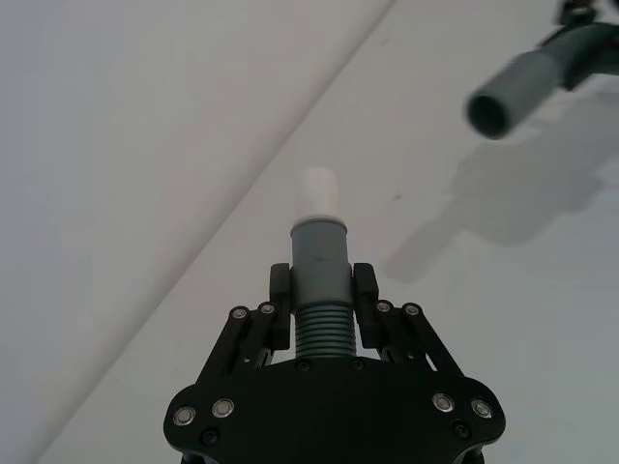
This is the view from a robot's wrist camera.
Input: Estimate the camera's range to the surface at (x=309, y=159). (in mm) A rough figure will do.
Output: 420 mm.
Input: Estimate depth: the surface at (x=186, y=399). (in mm) A rough figure will do.
Output: 101 mm.
Input: Could you estimate how far the surface at (x=353, y=138) is from the camera, in mm? A rough figure will do.
Output: 418 mm.
Input: Is the surface at (x=427, y=210) more in the foreground than the surface at (x=280, y=426)? True or false?
Output: False.
Input: Is the surface at (x=237, y=403) less than 40 mm away from where the picture was taken? True or false?
Output: False.
Input: I'd like the distance from the camera to the surface at (x=446, y=145). (in mm) A rough figure will do.
Output: 371 mm.
